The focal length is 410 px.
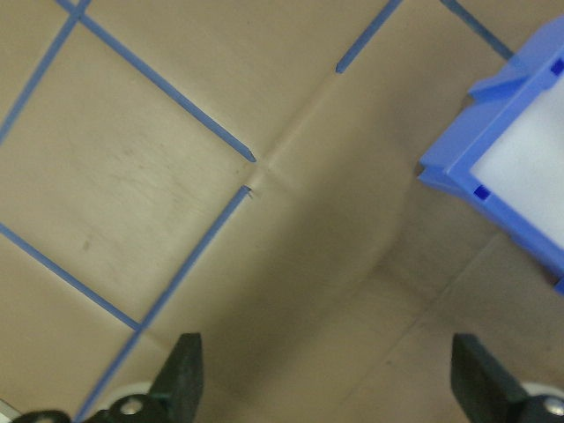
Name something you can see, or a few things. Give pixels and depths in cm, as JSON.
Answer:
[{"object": "box", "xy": [493, 176], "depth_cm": 40.9}]

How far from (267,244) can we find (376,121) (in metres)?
0.168

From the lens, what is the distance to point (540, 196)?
41.0cm

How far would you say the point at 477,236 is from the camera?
0.421m

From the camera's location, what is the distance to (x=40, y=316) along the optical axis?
1.475 ft

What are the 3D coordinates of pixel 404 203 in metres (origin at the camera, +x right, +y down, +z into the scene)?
(0.122, -0.009, 0.418)

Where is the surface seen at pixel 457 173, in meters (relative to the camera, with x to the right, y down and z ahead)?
(0.139, -0.031, 0.331)

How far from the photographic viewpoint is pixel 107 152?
1.366ft

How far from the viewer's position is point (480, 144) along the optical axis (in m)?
0.323

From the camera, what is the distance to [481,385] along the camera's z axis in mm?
115

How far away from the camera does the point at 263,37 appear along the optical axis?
0.393m

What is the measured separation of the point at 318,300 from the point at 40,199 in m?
0.312

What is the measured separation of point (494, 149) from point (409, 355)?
23.4 cm

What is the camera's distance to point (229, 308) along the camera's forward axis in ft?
1.450

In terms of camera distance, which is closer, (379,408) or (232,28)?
(232,28)

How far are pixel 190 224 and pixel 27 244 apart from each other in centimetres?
17.8

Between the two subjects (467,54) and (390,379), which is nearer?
(467,54)
